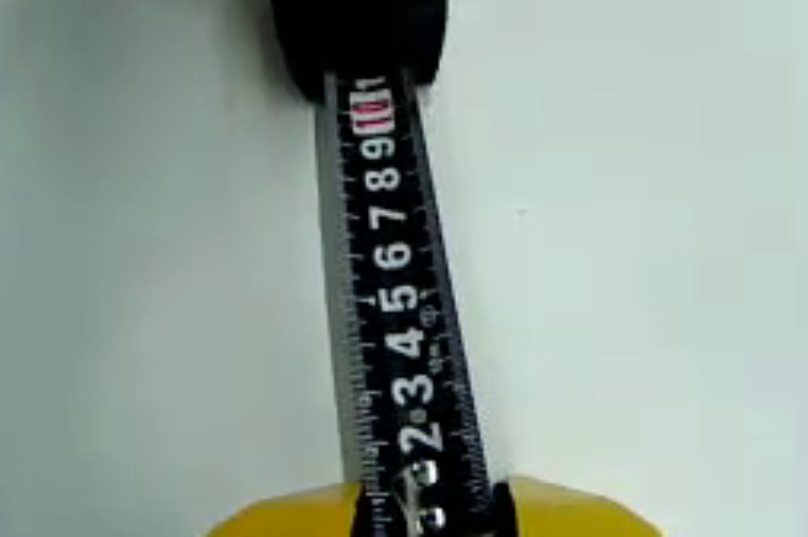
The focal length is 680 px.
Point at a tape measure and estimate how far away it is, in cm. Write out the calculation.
Position in the image: (405, 376)
Edge pixels: (336, 323), (452, 301)
Apparent span = √((452 − 336)² + (323 − 301)²) = 118 px
Physical span ≈ 2.5 cm
Distance from the camera = focal length × physical span / apparent span = 680 × 2.5 / 118 = 14.4 cm
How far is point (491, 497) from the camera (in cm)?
11.8
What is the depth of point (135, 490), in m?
0.12
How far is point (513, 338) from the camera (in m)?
0.14
